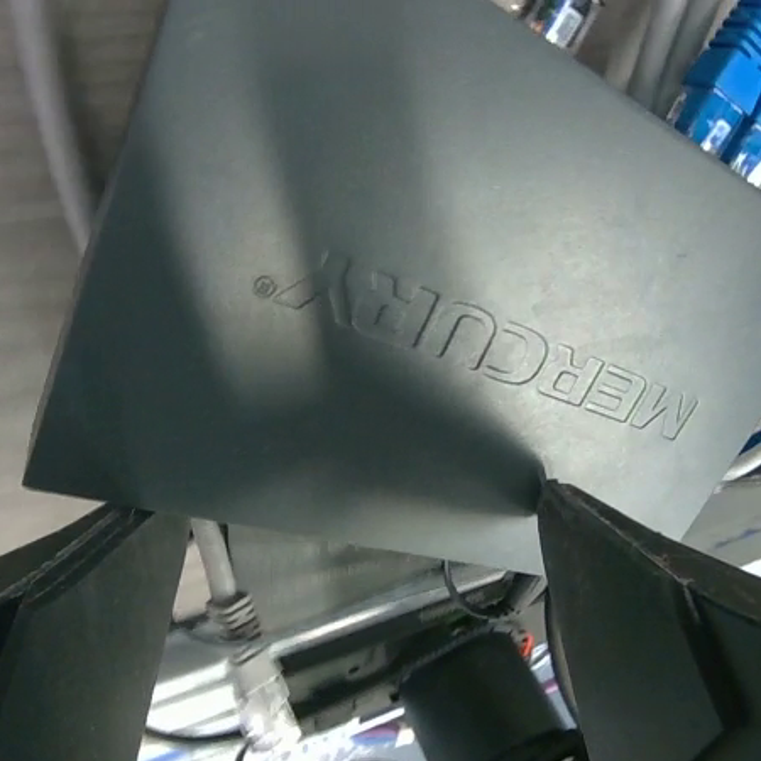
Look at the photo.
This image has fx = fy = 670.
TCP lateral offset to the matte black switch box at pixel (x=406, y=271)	0.3in to the right
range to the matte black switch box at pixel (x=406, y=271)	4.5in
